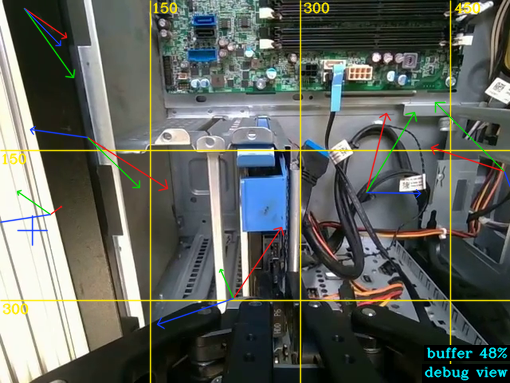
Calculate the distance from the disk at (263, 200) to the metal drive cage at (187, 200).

The straight-line distance between the disk at (263, 200) and the metal drive cage at (187, 200) is 7.1 in.

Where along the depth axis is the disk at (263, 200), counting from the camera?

From where the picture was taken, the disk at (263, 200) is about 5.8 in away.

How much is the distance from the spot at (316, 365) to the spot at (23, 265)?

The vector from the spot at (316, 365) to the spot at (23, 265) has a length of 15.1 in.

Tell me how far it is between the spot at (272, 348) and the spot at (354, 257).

A string stretched from the spot at (272, 348) to the spot at (354, 257) would measure 6.7 in.

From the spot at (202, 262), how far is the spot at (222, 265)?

The 3D distance between the spot at (202, 262) and the spot at (222, 265) comes to 4.4 in.

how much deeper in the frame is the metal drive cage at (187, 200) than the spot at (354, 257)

The camera's distance to the metal drive cage at (187, 200) is greater than its distance to the spot at (354, 257) by 2.9 in.

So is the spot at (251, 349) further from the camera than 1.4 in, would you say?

Yes

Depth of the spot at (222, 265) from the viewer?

In this image, the depth of the spot at (222, 265) is roughly 6.4 in.

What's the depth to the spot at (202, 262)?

The camera is separated from the spot at (202, 262) by 10.6 in.

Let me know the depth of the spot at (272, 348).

Looking through the camera, the spot at (272, 348) is about 3.4 in away.

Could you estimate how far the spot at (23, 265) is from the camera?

Judging by eye, the spot at (23, 265) is 13.8 in from the camera.

